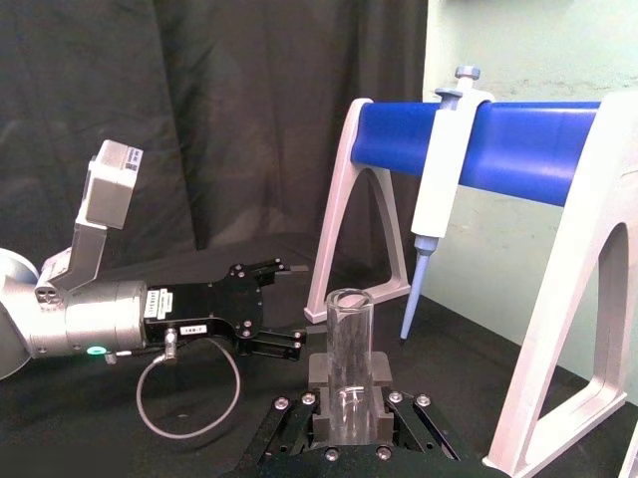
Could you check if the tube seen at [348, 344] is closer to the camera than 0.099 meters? No.
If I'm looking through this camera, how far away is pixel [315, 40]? 0.721 meters.
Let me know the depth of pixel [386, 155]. 0.410 meters.
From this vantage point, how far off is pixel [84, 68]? 0.566 meters.
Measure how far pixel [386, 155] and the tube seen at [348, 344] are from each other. 0.307 meters.
